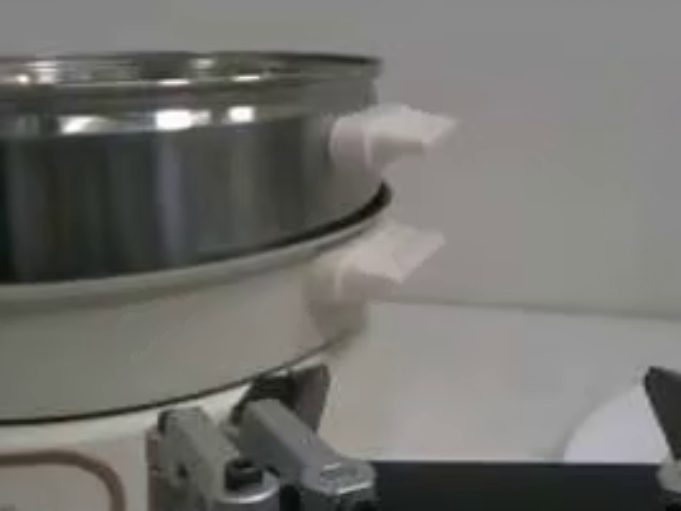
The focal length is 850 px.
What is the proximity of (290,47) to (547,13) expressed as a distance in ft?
0.73

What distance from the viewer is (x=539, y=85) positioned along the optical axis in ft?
2.16

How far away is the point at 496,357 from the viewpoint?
611 millimetres

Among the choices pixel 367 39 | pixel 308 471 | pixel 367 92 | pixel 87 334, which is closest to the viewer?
pixel 308 471

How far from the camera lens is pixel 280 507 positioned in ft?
0.51

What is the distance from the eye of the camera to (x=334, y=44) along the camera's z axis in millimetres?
709

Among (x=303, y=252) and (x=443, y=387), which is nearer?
(x=303, y=252)

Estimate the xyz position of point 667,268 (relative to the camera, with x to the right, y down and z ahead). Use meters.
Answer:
(0.265, 0.011, 0.658)

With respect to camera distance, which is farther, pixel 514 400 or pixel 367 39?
pixel 367 39

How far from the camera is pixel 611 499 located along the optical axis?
0.15 meters

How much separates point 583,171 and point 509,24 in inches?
5.25

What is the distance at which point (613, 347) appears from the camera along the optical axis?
0.61 m

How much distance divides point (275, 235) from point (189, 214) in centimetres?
3.8

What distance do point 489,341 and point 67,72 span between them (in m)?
0.35

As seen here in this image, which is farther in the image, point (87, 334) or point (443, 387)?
point (443, 387)

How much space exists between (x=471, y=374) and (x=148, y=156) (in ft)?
1.10

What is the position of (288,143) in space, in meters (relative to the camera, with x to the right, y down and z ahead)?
(-0.020, -0.045, 0.343)

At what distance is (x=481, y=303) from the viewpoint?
72.4 cm

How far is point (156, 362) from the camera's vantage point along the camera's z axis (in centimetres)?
34.5

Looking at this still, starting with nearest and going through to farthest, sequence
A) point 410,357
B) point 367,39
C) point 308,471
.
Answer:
point 308,471 → point 410,357 → point 367,39

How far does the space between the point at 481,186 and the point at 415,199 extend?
0.06 metres

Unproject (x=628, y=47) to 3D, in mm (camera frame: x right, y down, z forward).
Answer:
(225, -162, 627)

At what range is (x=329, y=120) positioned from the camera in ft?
1.17
